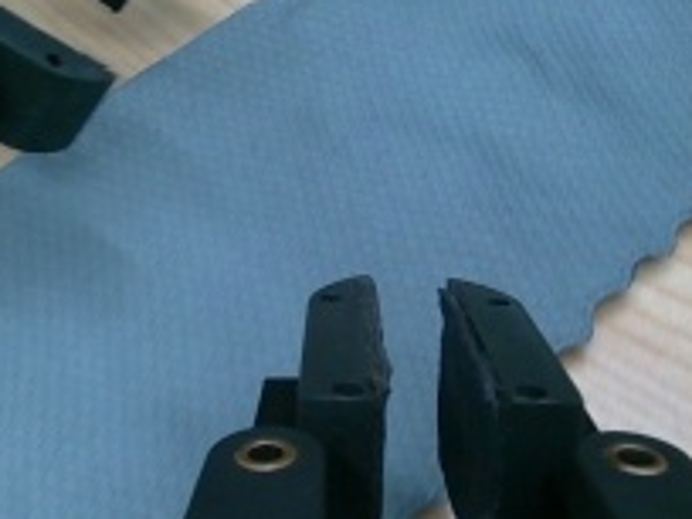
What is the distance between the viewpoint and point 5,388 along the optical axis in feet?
0.472

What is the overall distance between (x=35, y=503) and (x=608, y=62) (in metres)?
0.164

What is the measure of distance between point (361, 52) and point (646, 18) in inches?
2.95

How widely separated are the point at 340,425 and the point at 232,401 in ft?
0.227

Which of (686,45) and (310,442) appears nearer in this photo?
(310,442)

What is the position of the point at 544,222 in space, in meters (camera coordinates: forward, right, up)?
(0.155, 0.041, 0.008)

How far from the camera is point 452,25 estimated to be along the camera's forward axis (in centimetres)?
19.9

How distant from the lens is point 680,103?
17.7 cm

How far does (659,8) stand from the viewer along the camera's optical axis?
19.8cm

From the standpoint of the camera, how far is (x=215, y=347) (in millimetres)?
144

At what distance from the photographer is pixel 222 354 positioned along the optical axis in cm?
14.3

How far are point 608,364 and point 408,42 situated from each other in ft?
0.330

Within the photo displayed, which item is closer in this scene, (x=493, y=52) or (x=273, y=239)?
(x=273, y=239)

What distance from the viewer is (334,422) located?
7.0cm

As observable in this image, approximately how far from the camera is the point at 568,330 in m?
0.140

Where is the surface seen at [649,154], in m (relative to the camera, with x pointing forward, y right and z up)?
(0.168, 0.068, 0.023)

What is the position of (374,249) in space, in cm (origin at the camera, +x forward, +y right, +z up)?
(15.4, 0.6, 0.2)

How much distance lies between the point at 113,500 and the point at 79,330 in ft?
0.126

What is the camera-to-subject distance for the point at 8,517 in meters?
0.128

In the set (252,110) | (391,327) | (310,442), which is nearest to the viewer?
(310,442)

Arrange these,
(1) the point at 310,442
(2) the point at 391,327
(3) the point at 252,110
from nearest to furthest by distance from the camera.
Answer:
(1) the point at 310,442, (2) the point at 391,327, (3) the point at 252,110

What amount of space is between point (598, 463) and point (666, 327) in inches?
3.50

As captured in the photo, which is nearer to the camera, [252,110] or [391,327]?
[391,327]
